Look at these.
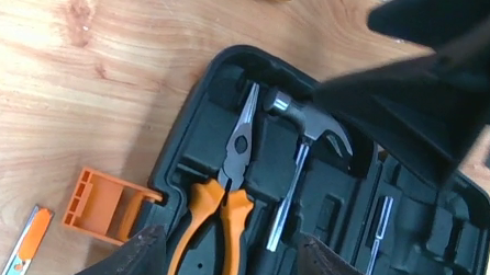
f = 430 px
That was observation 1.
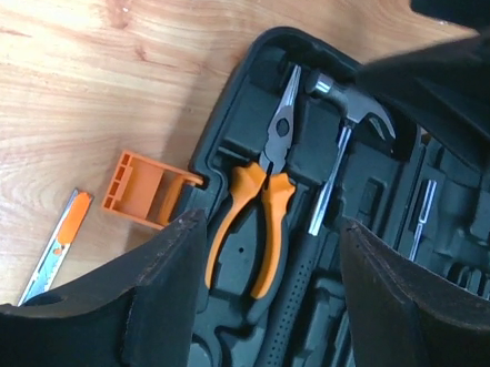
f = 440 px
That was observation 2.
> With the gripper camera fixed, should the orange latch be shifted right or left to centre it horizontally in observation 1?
right
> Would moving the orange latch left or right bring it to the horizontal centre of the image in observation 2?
right
